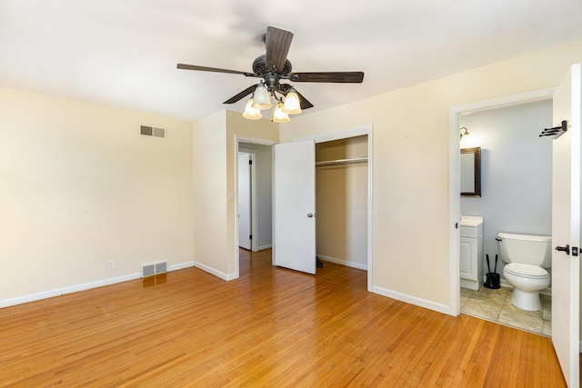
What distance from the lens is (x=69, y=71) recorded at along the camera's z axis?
8.14 feet

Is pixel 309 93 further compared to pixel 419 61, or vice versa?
pixel 309 93

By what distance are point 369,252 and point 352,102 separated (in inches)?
77.5

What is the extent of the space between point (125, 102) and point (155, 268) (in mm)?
2437

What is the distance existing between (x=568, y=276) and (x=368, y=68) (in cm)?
218

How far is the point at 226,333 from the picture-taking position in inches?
92.5

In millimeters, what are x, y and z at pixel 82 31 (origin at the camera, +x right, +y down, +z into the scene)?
(-1512, -1179, 1868)

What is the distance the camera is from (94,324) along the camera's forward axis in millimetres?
2527

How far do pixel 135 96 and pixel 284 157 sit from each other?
2161mm

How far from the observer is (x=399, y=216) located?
3.03 m

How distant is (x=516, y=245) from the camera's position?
3076 millimetres

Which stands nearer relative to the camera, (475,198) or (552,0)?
(552,0)

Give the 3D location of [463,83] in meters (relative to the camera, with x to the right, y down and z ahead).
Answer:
(1.72, -1.11, 2.57)

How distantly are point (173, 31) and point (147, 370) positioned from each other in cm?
248

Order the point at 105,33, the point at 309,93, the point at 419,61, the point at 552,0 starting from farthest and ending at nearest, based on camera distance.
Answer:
the point at 309,93 → the point at 419,61 → the point at 105,33 → the point at 552,0

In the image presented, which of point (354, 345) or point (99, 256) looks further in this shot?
point (99, 256)

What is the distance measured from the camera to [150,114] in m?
3.91

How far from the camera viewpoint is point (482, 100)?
2.46 m

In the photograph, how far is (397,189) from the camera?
304cm

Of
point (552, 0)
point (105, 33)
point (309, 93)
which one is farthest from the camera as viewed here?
point (309, 93)

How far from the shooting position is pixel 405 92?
9.73 ft

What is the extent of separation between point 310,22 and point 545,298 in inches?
155

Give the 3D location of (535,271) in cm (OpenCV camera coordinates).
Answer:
(260, 82, 274)
